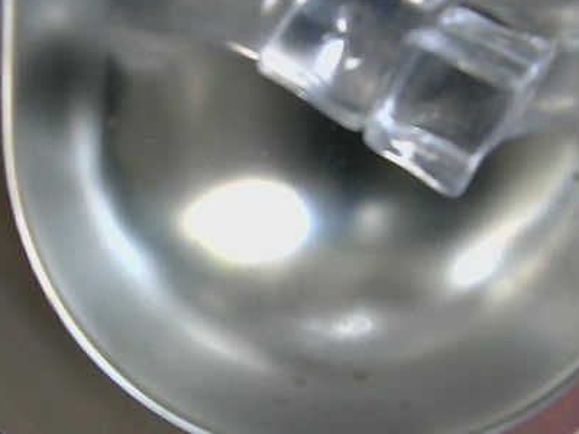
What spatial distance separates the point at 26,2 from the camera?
0.108 metres

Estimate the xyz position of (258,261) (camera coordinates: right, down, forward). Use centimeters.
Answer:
(-0.6, 0.8, 12.0)

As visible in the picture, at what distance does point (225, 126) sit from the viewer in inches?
5.48

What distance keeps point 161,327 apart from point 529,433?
0.935 feet

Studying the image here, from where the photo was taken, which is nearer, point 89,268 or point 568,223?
point 89,268

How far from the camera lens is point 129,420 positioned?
0.814 m

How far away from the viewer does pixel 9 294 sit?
0.727m

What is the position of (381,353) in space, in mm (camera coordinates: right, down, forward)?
(15, 22, 106)

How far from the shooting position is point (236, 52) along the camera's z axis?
157 millimetres

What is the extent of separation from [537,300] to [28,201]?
8.6 centimetres

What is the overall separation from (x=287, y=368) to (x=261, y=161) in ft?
0.170

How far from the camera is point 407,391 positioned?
0.098 meters

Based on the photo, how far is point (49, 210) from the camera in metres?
0.107

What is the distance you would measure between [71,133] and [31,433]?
1066 millimetres

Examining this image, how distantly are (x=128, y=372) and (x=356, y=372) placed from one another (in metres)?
0.034

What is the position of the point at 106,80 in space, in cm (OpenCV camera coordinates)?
(-3.4, -2.5, 12.5)

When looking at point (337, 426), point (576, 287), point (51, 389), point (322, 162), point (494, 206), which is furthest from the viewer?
point (51, 389)

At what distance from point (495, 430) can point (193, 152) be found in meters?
0.074

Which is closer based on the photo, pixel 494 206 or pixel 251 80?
pixel 251 80

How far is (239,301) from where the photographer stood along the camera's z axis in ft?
0.365

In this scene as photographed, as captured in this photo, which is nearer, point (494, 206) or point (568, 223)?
point (568, 223)

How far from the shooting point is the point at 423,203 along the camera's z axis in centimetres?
18.3

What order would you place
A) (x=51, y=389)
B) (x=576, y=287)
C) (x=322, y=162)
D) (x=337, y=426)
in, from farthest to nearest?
(x=51, y=389)
(x=322, y=162)
(x=576, y=287)
(x=337, y=426)
